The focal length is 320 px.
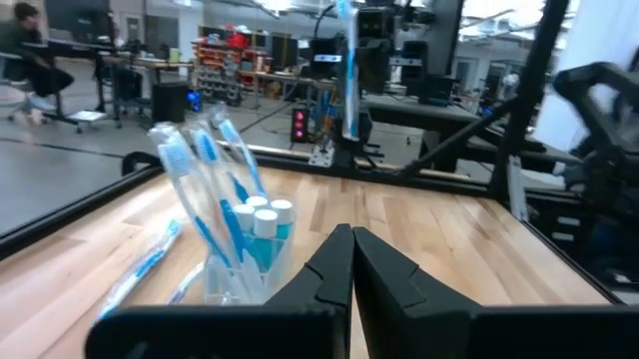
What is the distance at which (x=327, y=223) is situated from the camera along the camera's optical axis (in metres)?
0.49

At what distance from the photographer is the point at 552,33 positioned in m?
0.60

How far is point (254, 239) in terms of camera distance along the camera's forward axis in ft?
1.03

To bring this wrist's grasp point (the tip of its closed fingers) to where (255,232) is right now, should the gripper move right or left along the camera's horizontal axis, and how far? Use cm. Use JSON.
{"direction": "left", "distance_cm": 7.5}

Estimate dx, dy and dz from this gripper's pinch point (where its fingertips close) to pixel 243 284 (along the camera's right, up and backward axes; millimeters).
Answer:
(-83, -76, -190)

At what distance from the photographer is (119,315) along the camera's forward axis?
0.04 metres

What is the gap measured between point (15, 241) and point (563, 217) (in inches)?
35.61

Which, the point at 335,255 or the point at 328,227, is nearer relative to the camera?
the point at 335,255

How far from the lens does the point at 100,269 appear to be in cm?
31.7

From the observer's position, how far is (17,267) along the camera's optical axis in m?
0.31

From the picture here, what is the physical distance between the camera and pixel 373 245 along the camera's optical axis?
0.09 metres

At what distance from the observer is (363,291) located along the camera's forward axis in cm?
8.8

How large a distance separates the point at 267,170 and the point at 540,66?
578 millimetres

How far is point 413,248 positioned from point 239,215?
26.6 cm

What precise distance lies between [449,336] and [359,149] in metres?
0.67

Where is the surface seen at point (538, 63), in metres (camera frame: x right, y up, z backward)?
(0.424, 0.233, -0.626)

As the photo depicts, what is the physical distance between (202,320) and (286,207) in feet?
0.97

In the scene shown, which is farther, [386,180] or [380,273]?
[386,180]

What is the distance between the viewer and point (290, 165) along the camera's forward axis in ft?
2.19

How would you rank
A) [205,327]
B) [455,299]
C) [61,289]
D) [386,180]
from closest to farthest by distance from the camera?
[205,327] < [455,299] < [61,289] < [386,180]

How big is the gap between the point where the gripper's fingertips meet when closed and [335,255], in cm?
2.9

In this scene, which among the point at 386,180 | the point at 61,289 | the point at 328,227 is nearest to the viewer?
the point at 61,289

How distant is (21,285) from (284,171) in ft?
1.44

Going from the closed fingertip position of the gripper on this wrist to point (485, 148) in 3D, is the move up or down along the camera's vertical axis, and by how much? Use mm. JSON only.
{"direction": "up", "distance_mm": 103}

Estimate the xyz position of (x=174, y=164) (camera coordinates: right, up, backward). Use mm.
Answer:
(-123, 15, -267)

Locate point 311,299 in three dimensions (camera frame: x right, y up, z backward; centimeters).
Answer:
(-0.2, -2.2, -6.1)

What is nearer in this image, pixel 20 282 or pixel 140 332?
pixel 140 332
